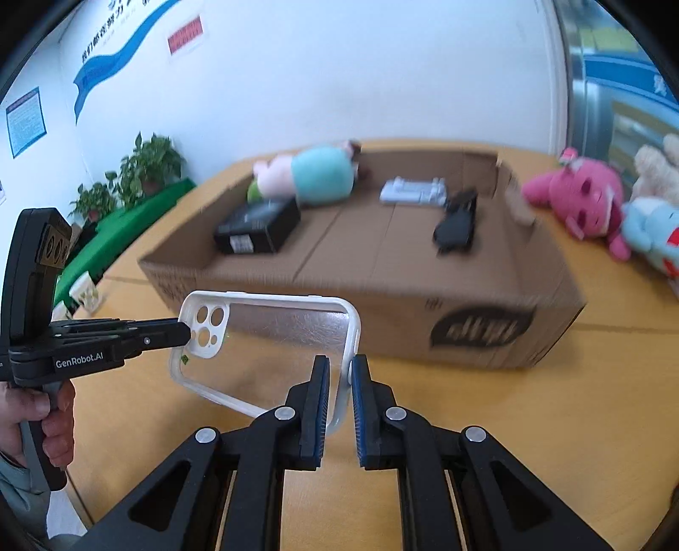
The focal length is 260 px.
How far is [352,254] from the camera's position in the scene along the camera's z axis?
31.8cm

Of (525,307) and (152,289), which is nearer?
(525,307)

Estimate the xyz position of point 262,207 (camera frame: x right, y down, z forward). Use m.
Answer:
(-0.116, -0.132, 0.369)

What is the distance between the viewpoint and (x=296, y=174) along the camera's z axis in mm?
382

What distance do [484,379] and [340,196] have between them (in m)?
0.345

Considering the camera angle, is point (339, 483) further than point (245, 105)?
No

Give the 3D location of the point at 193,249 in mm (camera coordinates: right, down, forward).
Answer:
(-213, -65, 334)

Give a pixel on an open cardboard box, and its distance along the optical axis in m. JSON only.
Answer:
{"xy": [382, 318], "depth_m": 0.177}

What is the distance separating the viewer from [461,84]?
57.1cm

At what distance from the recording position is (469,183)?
0.383m

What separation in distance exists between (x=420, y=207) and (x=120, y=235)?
1.187 metres

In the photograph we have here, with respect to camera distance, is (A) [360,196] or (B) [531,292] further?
(A) [360,196]

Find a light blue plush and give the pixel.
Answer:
[649, 233]

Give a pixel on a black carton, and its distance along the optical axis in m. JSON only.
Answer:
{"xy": [259, 231], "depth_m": 0.323}

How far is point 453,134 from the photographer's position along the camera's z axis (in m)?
0.712

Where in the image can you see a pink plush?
[582, 199]

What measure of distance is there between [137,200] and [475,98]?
1.613 meters

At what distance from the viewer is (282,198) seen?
0.377 metres

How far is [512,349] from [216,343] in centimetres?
21.2

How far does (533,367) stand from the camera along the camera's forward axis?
17.3 cm

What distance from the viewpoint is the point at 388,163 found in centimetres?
41.5
